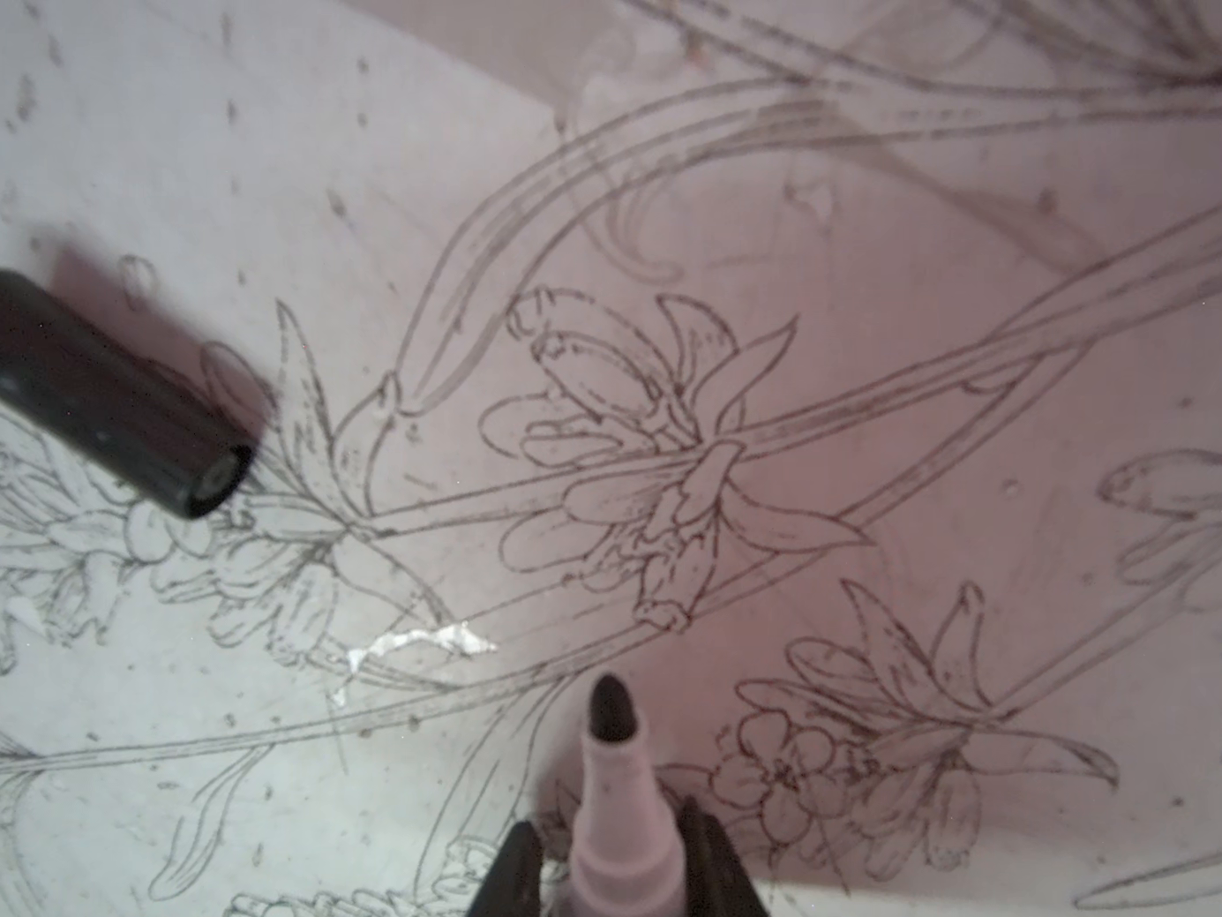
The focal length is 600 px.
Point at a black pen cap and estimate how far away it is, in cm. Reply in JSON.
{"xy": [86, 394], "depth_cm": 7.3}
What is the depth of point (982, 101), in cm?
6.4
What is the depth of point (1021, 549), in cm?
7.7
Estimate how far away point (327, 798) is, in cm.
10.2
